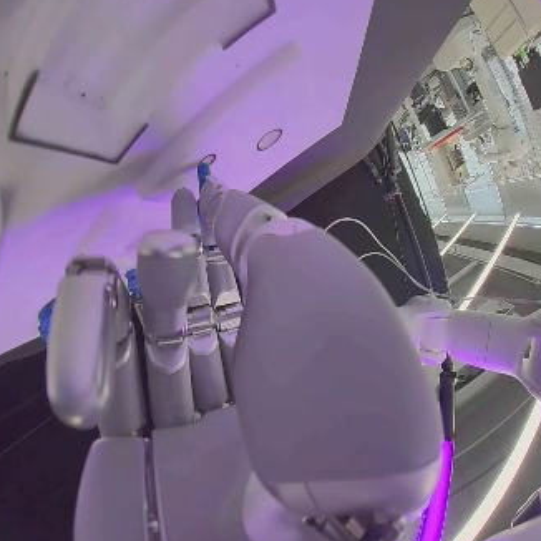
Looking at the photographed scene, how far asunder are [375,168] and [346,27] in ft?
2.101

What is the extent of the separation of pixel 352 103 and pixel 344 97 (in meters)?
0.031

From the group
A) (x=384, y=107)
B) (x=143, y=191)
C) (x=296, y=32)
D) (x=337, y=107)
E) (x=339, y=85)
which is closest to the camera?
(x=296, y=32)

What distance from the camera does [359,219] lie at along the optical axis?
65.7 cm

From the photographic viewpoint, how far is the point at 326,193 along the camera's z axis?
26.30 inches

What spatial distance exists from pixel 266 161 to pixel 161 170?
114mm

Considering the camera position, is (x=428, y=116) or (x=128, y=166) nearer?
(x=128, y=166)

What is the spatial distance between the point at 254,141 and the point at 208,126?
53 millimetres

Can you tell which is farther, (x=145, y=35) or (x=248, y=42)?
(x=248, y=42)

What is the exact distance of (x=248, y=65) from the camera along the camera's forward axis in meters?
0.086

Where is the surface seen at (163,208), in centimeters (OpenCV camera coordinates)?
(-8.0, -3.7, 15.4)

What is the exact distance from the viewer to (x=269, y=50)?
0.085 meters

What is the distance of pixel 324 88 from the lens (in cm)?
14.4

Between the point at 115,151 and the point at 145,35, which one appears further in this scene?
the point at 115,151

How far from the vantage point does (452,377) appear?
50.1 centimetres

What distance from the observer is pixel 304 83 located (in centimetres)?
12.5

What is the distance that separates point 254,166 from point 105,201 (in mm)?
131

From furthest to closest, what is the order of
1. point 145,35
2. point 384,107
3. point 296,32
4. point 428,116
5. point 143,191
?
point 428,116 → point 384,107 → point 143,191 → point 296,32 → point 145,35

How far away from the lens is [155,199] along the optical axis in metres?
0.138

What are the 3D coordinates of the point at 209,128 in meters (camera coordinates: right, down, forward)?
(-0.033, -0.062, 0.110)

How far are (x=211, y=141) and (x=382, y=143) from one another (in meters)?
0.676

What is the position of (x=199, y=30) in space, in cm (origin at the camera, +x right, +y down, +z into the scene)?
(-1.9, -5.3, 4.7)

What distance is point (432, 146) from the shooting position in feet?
7.497
